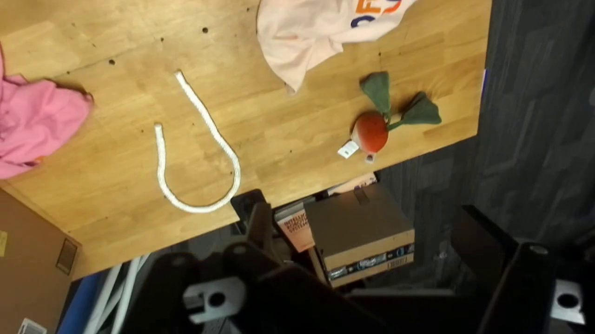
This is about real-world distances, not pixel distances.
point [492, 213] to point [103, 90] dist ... 2643 millimeters
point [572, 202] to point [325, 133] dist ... 2849 millimeters
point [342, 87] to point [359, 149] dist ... 170 millimeters
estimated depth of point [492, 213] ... 2503 millimeters
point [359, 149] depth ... 795 millimeters
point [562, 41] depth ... 1701 millimeters
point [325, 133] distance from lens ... 744 millimeters
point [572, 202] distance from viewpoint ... 2662 millimeters
